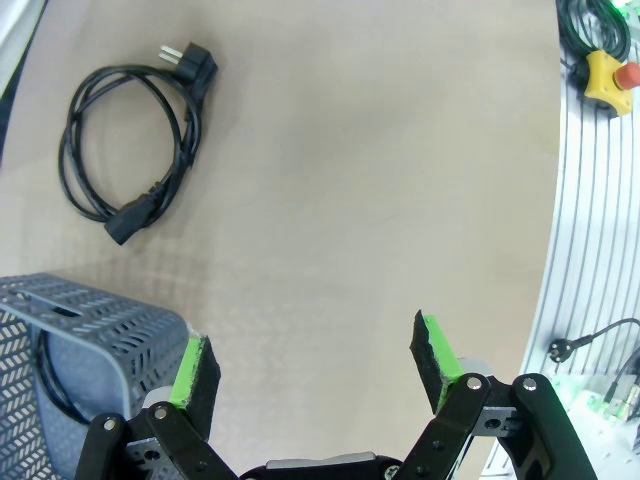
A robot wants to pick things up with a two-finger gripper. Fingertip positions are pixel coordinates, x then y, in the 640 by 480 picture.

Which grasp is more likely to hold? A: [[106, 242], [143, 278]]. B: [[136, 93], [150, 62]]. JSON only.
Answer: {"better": "B", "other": "misses"}

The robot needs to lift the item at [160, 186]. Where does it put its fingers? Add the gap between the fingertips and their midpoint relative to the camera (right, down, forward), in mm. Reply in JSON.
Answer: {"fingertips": [[149, 126], [228, 115]], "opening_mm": 75, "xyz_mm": [-116, -107, 284]}

